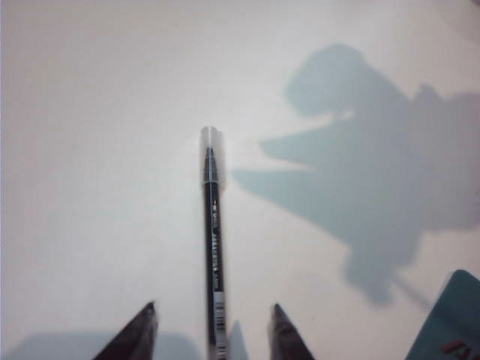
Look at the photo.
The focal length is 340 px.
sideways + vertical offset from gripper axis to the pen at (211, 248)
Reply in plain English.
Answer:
It's 7 millimetres to the left and 24 millimetres down in the gripper's frame.
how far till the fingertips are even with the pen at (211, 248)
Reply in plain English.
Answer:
The pen at (211, 248) is 58 millimetres ahead.
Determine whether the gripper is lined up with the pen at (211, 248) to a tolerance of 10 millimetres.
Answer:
no
